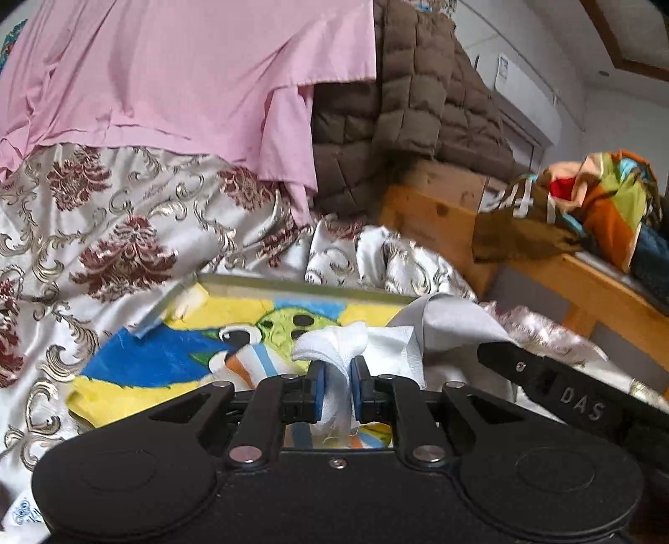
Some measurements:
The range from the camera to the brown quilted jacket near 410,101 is 53 cm.
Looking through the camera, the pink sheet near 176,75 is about 64 cm away.
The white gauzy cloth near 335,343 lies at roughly 14 cm from the camera.
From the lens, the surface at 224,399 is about 9 cm away.
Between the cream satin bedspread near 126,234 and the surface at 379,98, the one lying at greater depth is the surface at 379,98.
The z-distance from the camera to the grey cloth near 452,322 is 17 cm.
